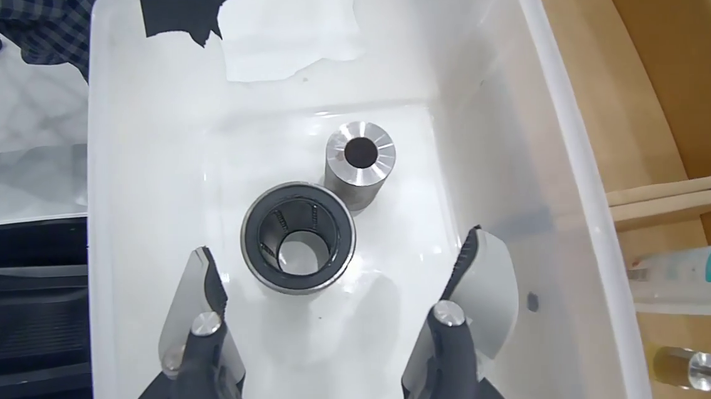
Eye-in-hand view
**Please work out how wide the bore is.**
approx. 0.7 inches

